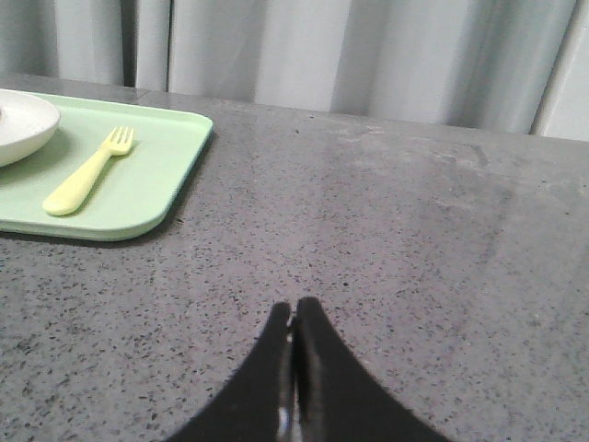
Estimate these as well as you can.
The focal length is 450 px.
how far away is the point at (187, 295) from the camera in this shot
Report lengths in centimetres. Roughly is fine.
It's about 24 centimetres away.
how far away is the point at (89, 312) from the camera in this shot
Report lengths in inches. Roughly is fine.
Around 9 inches.
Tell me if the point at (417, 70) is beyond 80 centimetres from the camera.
no
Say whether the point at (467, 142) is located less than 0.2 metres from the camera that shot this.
no
